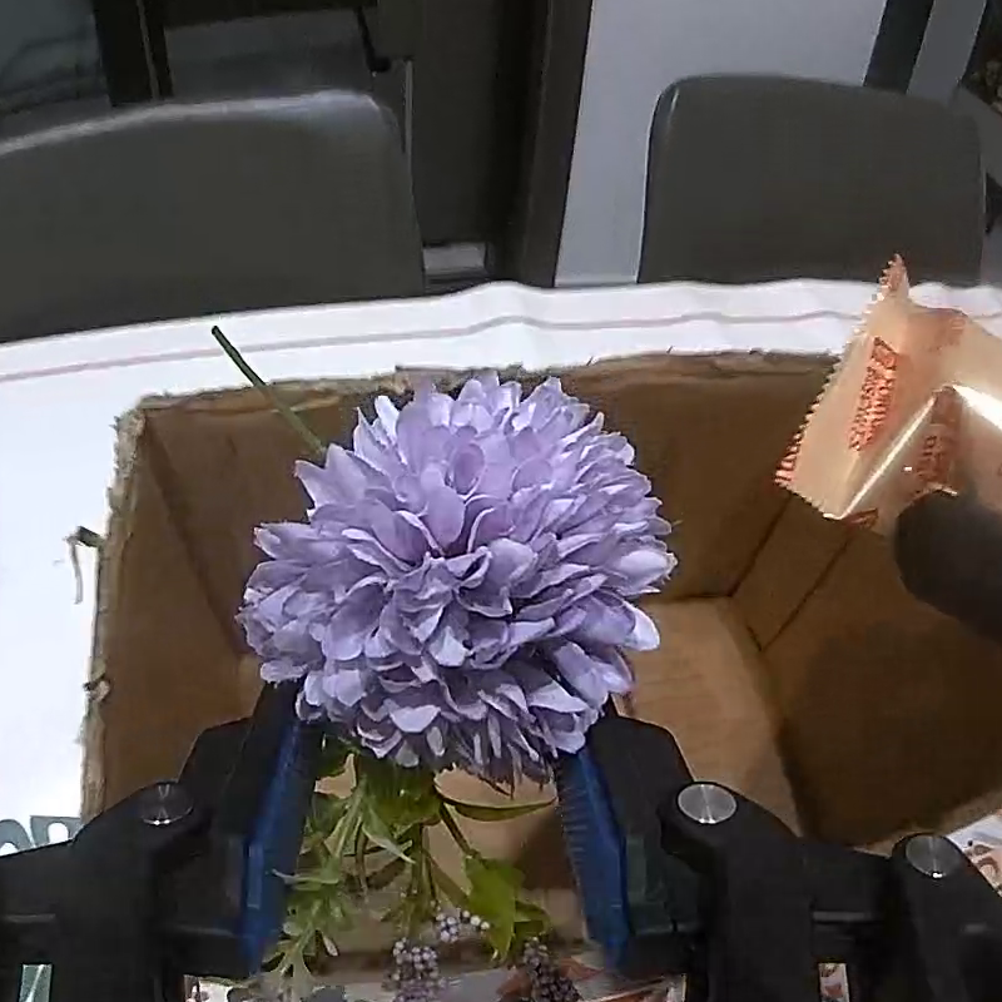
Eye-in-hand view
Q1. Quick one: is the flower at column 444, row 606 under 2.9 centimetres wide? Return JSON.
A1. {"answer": false}

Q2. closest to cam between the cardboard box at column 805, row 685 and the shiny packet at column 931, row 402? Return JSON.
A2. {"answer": "shiny packet"}

